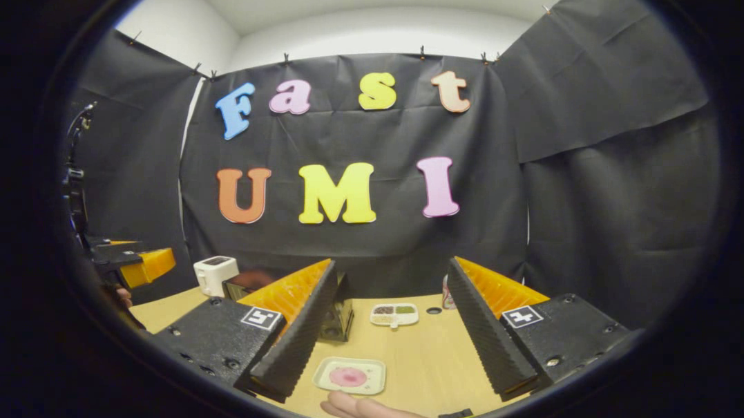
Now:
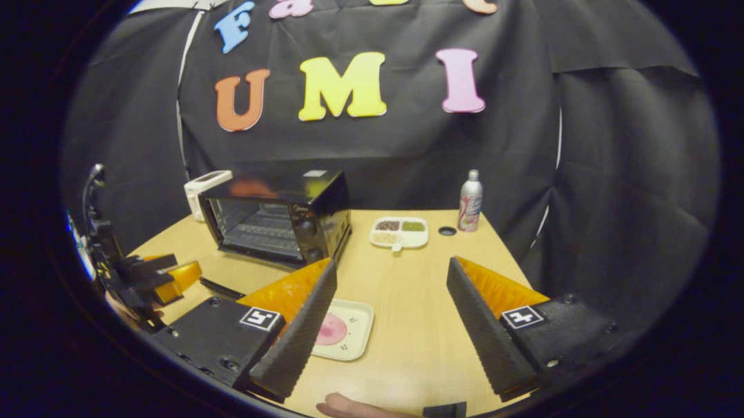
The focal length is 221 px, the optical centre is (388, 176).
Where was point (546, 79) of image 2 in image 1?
[514, 170]
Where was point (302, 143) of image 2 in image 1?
[302, 242]
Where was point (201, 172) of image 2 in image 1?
[202, 252]
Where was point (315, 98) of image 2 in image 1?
[313, 204]
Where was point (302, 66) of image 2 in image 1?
[301, 171]
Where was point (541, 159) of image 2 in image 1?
[512, 243]
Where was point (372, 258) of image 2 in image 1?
[374, 333]
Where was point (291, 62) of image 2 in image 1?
[290, 165]
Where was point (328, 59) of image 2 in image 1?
[324, 166]
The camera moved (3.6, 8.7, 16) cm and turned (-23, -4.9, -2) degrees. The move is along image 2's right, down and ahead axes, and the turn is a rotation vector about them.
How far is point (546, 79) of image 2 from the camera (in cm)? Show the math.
In image 1: (514, 170)
Lens distortion: too large to triangulate
Estimated depth ≈ 64.3 cm
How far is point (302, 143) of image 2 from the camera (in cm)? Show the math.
In image 1: (302, 242)
Lens distortion: too large to triangulate
Estimated depth ≈ 83.1 cm
